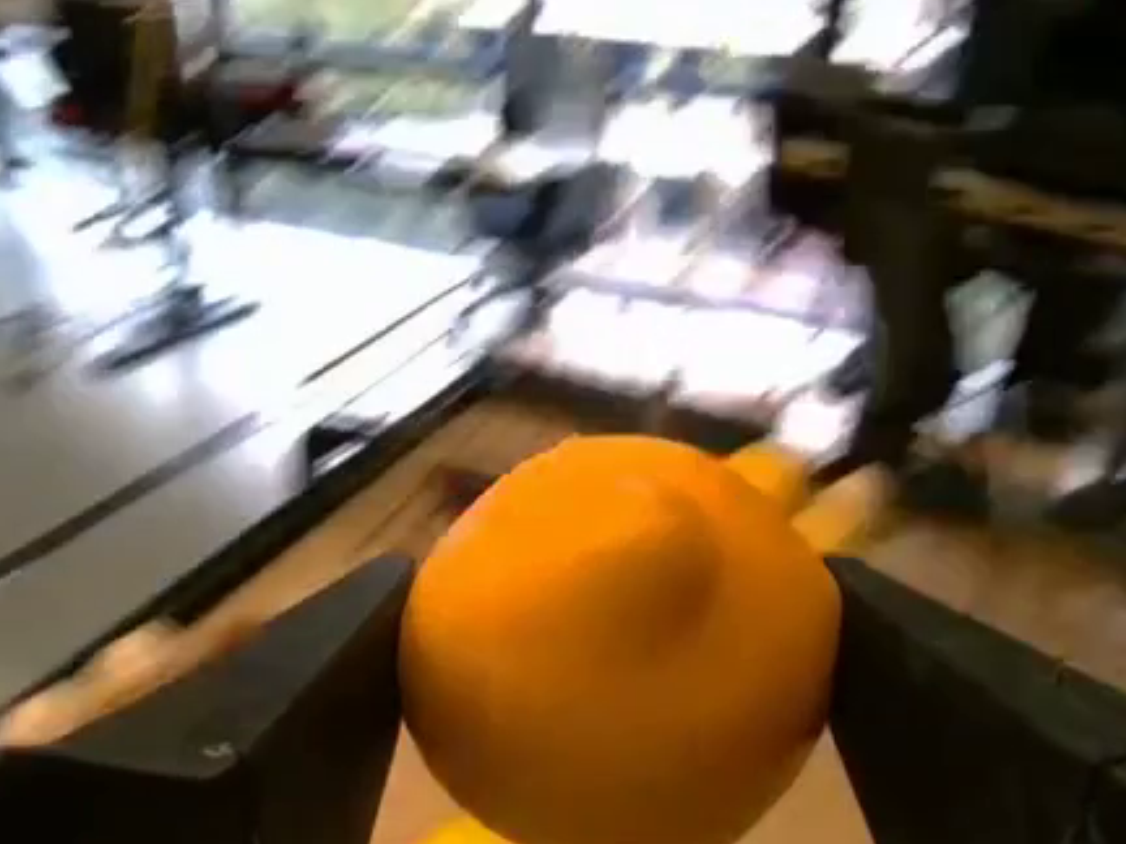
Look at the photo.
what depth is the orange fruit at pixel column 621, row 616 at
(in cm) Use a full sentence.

The depth at the orange fruit at pixel column 621, row 616 is 8.3 centimetres.

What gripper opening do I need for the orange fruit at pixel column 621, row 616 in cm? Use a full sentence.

Side to side, the width of the orange fruit at pixel column 621, row 616 is about 4.5 centimetres.

